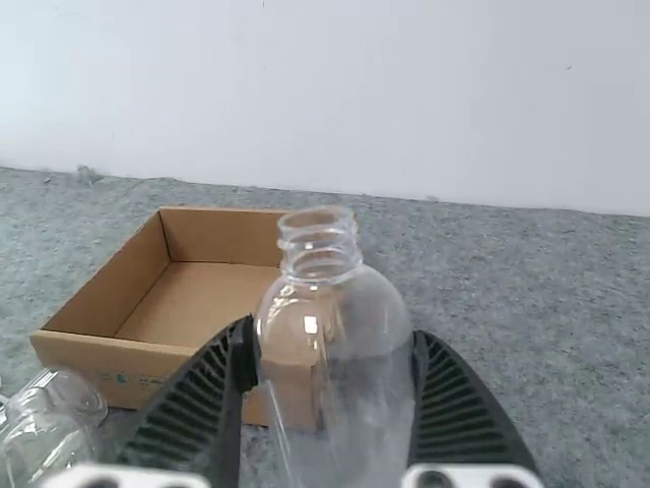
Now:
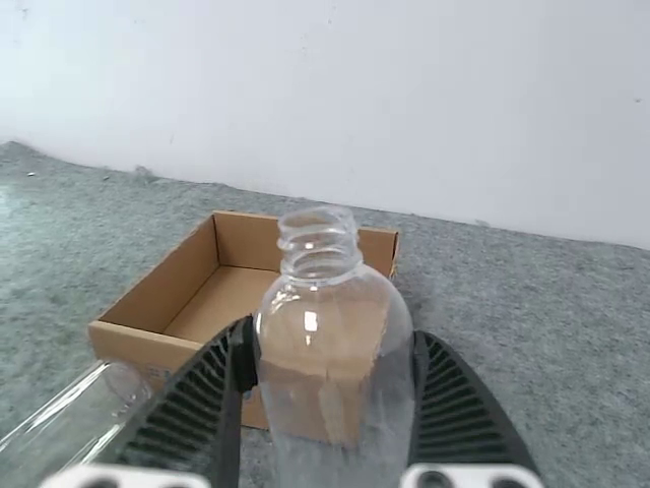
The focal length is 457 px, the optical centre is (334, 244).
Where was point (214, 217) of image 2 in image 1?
[160, 212]
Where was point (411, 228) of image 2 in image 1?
[363, 208]
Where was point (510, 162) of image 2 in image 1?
[454, 136]
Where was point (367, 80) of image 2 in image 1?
[307, 63]
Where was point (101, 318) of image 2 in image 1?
[43, 327]
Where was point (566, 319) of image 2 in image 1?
[512, 285]
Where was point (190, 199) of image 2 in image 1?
[137, 196]
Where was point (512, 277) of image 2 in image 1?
[461, 249]
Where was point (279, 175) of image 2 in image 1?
[228, 165]
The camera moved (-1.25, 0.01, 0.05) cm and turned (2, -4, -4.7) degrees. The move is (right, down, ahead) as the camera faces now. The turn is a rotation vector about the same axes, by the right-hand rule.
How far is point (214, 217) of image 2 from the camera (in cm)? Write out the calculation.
In image 1: (160, 212)
Lens distortion: small
Without the rotation = (160, 212) rotated by (-2, 4, 4.7) degrees = (198, 216)
Disparity in x = 198 - 214 = -16 px
Pixels from centre = 198 - 334 = -136 px
Depth = (focal length * move right - pixels from centre * move ahead) / disparity = (457 * (-1.25) - (-136) * 0.05) / (-16) = (-571.25 - (-6.8)) / (-16) = -564.45 / (-16) = 35.3 cm
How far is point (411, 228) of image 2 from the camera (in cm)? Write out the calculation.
In image 1: (363, 208)
Lens distortion: small
Without the rotation = (363, 208) rotated by (-2, 4, 4.7) degrees = (397, 228)
Disparity in x = 397 - 411 = -14 px
Pixels from centre = 397 - 334 = 63 px
Depth = (focal length * move right - pixels from centre * move ahead) / disparity = (457 * (-1.25) - 63 * 0.05) / (-14) = (-571.25 - 3.15) / (-14) = -574.4 / (-14) = 41.0 cm
